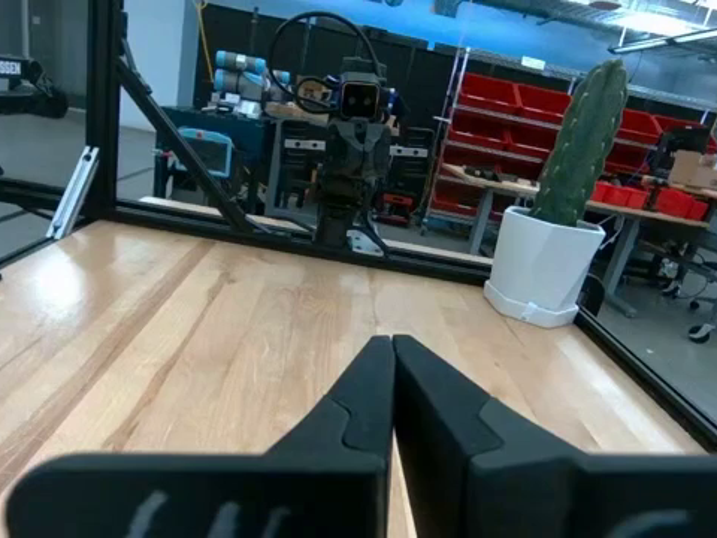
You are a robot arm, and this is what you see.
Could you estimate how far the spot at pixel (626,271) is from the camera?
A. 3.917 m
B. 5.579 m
A. 3.917 m
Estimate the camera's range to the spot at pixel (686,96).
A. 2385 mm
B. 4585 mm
B. 4585 mm
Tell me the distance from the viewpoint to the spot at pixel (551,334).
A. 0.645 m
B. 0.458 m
A. 0.645 m
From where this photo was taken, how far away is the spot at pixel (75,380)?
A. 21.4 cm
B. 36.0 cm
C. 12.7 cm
B. 36.0 cm
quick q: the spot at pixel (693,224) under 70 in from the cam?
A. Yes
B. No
B. No
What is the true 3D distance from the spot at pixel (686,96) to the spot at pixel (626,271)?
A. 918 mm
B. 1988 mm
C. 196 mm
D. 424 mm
B. 1988 mm
